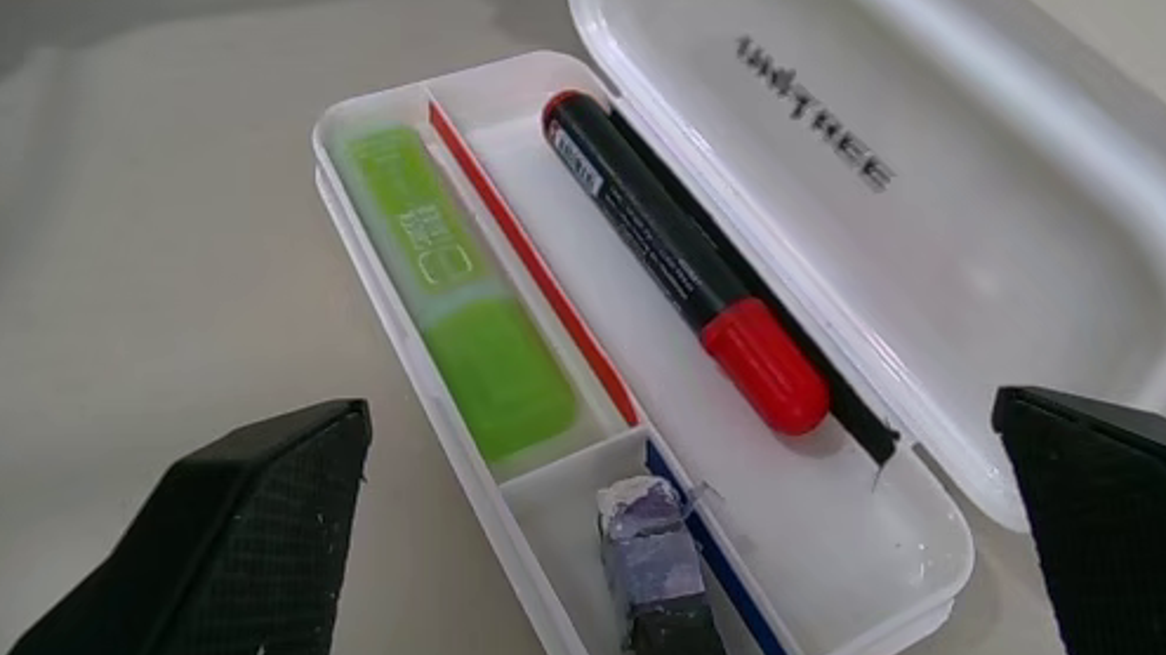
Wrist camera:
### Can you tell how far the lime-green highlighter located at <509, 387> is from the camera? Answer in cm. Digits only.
22.3

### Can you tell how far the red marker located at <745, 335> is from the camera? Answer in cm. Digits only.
22.4

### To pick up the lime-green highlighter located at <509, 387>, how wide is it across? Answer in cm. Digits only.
2.6

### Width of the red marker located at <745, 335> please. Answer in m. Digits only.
0.016

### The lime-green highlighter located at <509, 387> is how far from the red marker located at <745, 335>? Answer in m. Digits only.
0.058

